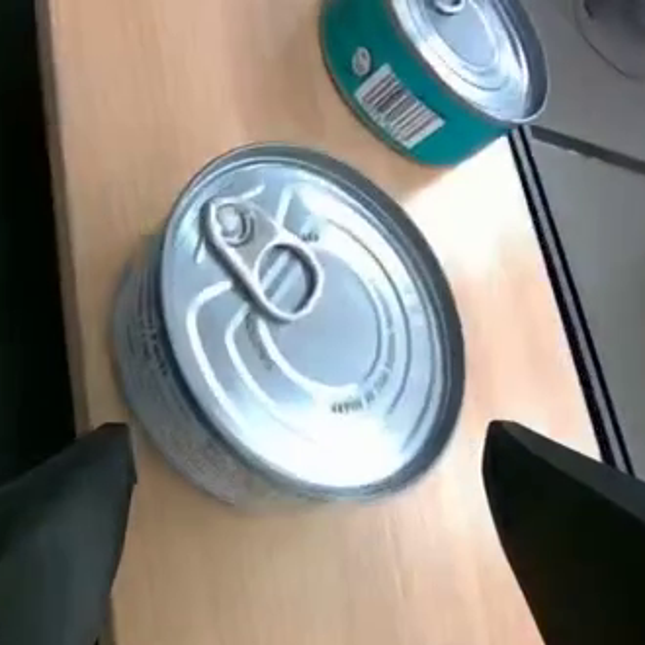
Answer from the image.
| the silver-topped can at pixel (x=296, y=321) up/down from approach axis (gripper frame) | Up: 0.5 in |
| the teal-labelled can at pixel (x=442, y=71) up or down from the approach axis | Up |
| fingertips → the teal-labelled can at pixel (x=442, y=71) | 5.8 in |
